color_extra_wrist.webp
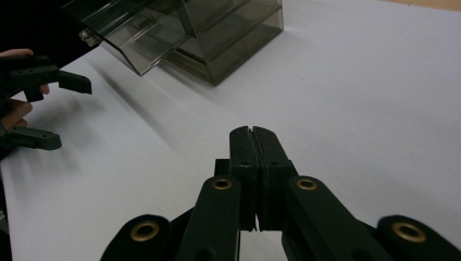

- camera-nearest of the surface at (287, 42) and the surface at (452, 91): The surface at (452, 91).
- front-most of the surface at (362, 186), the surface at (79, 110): The surface at (362, 186).
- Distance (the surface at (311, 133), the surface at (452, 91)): 5.1 inches.
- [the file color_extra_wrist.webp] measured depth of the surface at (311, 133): 8.5 inches.
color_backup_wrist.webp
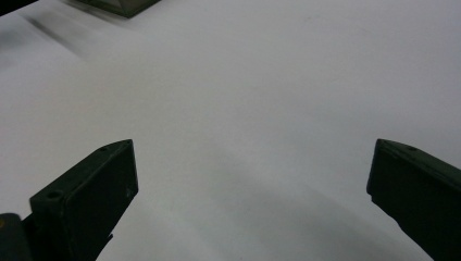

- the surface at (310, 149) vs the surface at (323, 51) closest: The surface at (310, 149).
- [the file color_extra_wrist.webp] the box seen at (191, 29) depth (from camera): 9.0 inches.
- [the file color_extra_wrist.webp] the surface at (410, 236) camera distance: 2.1 inches.
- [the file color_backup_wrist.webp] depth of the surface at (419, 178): 2.7 inches.
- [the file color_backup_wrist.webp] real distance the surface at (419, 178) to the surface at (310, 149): 3.1 inches.
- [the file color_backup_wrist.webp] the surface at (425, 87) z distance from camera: 6.4 inches.
